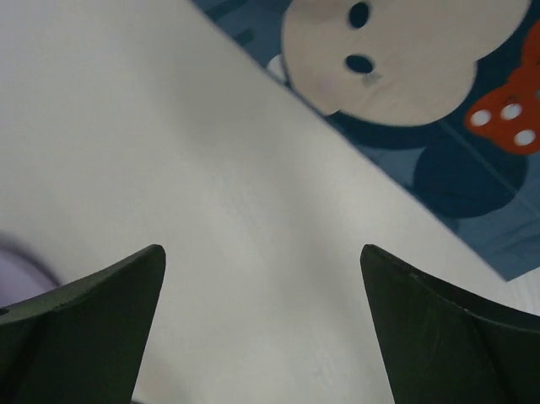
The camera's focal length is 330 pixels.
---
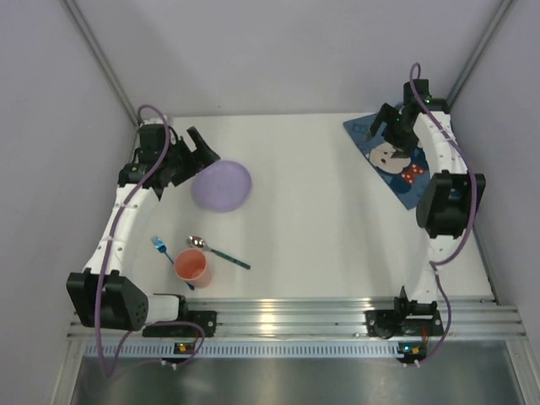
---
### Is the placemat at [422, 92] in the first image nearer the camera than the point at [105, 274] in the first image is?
No

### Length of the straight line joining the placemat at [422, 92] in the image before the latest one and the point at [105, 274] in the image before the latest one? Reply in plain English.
209 mm

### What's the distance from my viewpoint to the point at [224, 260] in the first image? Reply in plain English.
335 mm.

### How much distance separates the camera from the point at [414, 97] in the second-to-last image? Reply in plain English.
Maybe 215 mm.

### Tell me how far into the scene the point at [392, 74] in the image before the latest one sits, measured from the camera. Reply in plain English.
Roughly 213 mm.

